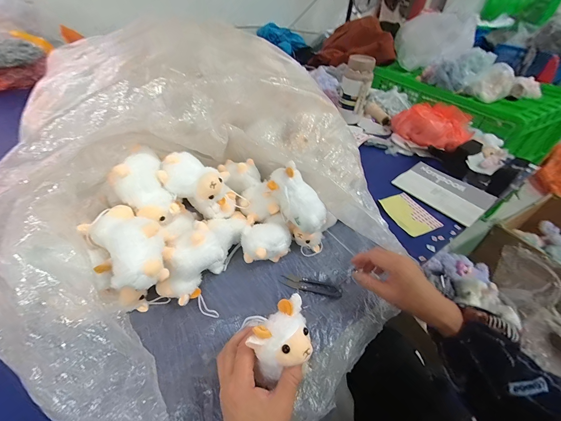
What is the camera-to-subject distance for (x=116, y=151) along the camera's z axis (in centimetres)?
34.6

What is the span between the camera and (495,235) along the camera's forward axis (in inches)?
38.43

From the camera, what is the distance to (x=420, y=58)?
3.380 feet

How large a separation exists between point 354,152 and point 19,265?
0.537 metres

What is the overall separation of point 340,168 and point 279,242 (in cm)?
20.0

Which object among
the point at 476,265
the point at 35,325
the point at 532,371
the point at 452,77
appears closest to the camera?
the point at 35,325

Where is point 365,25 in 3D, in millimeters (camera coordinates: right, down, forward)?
(365, -800, 1100)

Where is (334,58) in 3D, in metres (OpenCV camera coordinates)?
(0.242, -0.676, 1.132)

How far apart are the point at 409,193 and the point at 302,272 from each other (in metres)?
0.378

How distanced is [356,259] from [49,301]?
372 mm

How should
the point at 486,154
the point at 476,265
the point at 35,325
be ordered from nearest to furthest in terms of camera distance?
the point at 35,325, the point at 486,154, the point at 476,265

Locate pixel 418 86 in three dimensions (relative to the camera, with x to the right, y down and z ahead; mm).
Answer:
(543, -488, 1002)

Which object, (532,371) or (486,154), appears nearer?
(532,371)

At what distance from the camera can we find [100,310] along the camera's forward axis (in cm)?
27.8

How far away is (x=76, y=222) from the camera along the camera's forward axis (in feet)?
1.083

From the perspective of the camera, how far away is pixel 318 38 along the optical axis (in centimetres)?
234.0

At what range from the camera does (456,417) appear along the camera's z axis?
45.0cm

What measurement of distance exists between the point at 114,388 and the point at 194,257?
0.157m

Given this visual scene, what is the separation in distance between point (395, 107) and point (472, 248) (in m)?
0.665

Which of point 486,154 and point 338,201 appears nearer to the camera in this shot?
point 338,201

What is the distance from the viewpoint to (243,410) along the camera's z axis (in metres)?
0.240

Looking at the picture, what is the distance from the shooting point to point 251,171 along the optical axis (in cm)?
48.7

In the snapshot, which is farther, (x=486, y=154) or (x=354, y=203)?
(x=486, y=154)
